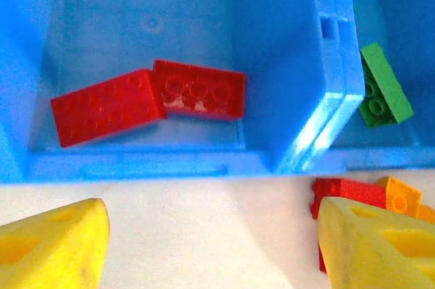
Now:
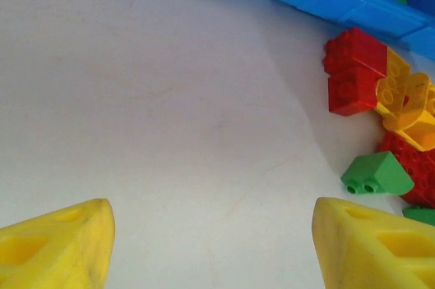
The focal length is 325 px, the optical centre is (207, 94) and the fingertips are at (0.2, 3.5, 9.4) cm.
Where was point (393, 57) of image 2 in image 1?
[399, 186]
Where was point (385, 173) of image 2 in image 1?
out of view
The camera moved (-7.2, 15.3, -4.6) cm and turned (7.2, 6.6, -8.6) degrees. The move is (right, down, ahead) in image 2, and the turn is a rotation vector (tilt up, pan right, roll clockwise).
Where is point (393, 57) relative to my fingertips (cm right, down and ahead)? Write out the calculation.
In image 1: (399, 186)
Lens distortion: small
Corrected for the turn = (399, 186) rotated by (-7.2, -6.6, 8.6) degrees = (341, 250)
Parallax in y = 250 - 57 = 193 px
Pixels from centre = 250 - 94 = 156 px
Depth = (focal length * move down - pixels from centre * move ahead) / parallax = (325 * 15.3 - 156 * (-4.6)) / 193 = (4972.5 - (-717.6)) / 193 = 5690.1 / 193 = 29.5 cm
Right of the camera ~ 17.1 cm
Down from the camera ~ -3.5 cm
Offset = (right, down, depth) - fingertips = (17.1, -3.5, 29.5) - (0.2, 3.5, 9.4) = (16.9, -7.0, 20.1) cm
Would the fingertips close on that exact spot? no
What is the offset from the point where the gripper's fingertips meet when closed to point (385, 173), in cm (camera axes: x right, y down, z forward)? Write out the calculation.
In image 1: out of view, so can't triangulate
Estimated depth ~ 23.0 cm
Right of the camera = (x - centre x) * depth / focal length = (385 - 207) * 23.0 / 325 = 12.6 cm
Down from the camera = (y - centre y) * depth / focal length = (173 - 94) * 23.0 / 325 = 5.6 cm
Offset = (right, down, depth) - fingertips = (12.6, 5.6, 23.0) - (0.2, 3.5, 9.4) = (12.4, 2.1, 13.6) cm
Would the fingertips close on that exact spot? no
